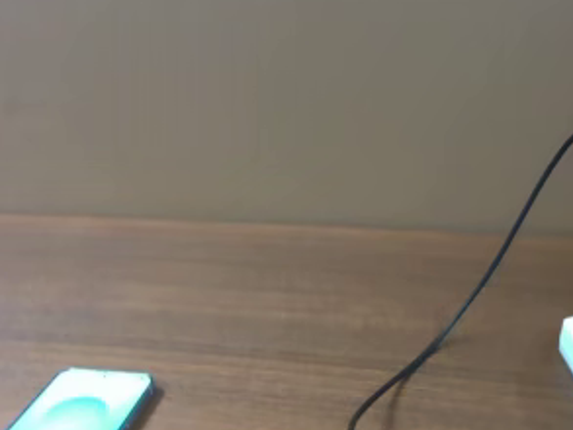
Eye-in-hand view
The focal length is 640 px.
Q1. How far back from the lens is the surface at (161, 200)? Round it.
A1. 27 inches

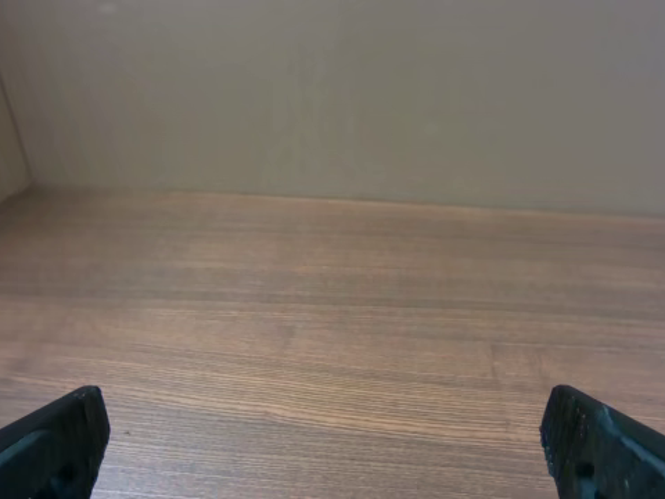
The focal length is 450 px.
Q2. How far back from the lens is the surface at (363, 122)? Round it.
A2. 23 inches

